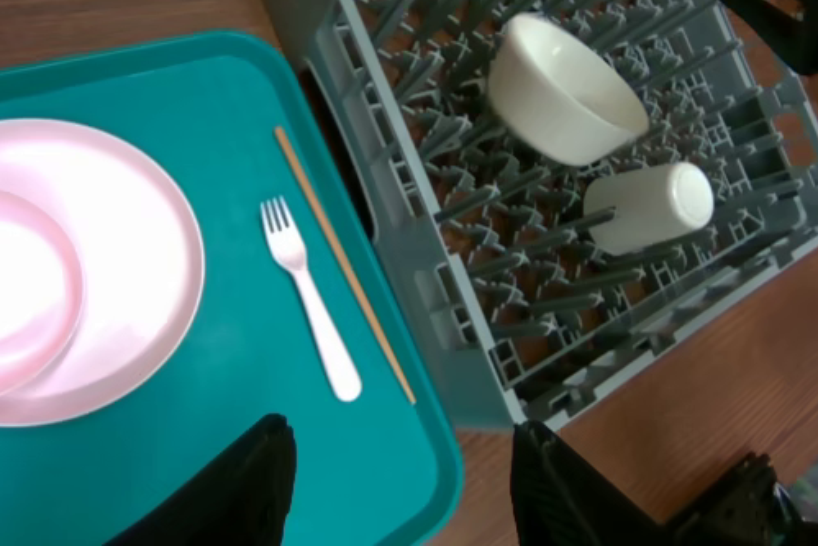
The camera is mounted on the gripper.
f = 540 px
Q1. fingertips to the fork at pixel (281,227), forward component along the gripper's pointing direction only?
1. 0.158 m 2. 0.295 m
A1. 2. 0.295 m

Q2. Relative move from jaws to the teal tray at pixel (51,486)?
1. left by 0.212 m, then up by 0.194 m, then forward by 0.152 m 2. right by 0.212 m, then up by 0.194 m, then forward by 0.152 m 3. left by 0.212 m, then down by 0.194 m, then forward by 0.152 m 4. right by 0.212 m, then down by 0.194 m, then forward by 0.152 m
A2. 3. left by 0.212 m, then down by 0.194 m, then forward by 0.152 m

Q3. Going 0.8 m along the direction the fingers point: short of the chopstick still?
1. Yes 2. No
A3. 2. No

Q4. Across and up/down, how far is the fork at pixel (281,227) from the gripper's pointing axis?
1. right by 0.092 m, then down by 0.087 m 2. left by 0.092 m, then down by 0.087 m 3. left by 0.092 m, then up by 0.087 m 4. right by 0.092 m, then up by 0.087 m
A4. 2. left by 0.092 m, then down by 0.087 m

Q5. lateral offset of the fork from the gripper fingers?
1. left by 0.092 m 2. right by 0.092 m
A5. 1. left by 0.092 m

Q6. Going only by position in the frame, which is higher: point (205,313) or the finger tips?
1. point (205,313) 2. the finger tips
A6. 1. point (205,313)

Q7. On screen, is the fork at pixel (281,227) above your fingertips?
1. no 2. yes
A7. 2. yes

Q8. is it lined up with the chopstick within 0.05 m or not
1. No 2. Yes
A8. 1. No

